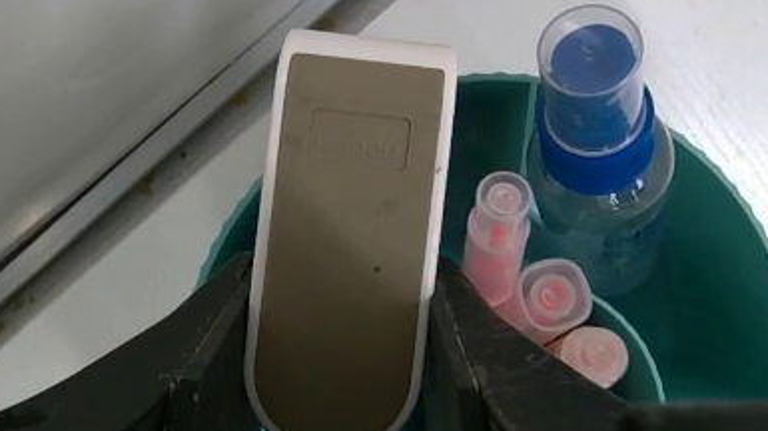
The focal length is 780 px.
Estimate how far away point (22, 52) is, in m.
0.188
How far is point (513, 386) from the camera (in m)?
0.083
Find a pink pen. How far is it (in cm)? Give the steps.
Pixel: (595, 352)
Opposite edges: (569, 333), (623, 372)
Size in pixels = √((623 - 569)² + (372 - 333)²) = 67 px
Real size ≈ 1.3 cm
Distance = focal length × real size / size in pixels = 780 × 1.3 / 67 = 15.1 cm
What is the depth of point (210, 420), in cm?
9.9
